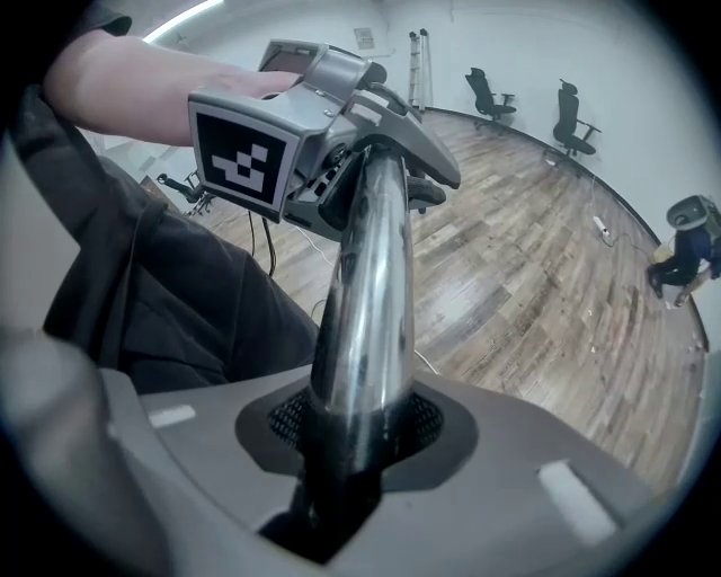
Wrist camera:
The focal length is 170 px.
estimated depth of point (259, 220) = 1607 mm
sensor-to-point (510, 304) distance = 717 mm
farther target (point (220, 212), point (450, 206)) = point (220, 212)
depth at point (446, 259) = 923 mm
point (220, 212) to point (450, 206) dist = 3053 mm
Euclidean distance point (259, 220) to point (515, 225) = 2269 mm
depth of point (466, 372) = 635 mm
